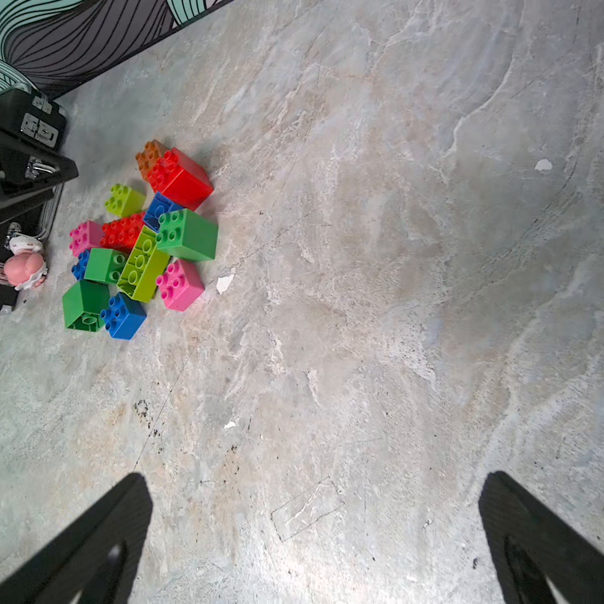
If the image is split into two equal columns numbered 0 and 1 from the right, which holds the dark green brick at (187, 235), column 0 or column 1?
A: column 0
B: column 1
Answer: B
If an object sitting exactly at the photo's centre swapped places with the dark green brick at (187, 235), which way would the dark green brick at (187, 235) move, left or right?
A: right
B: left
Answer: A
